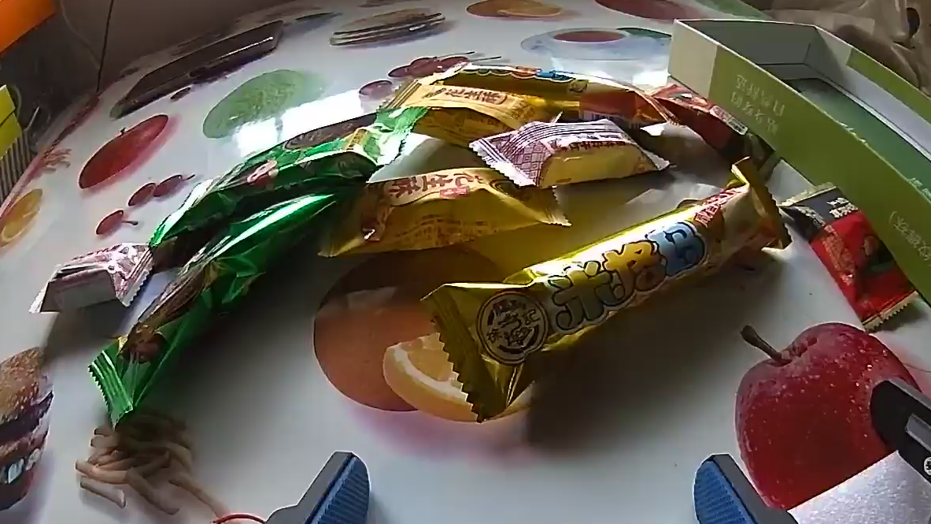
Prompt: What's the distance from my viewpoint to the red packet at [825, 217]?
Response: around 6.3 in

Prompt: What would a ruler say the yellow packet at [449, 207] is, lengthwise?
Response: around 3.0 in

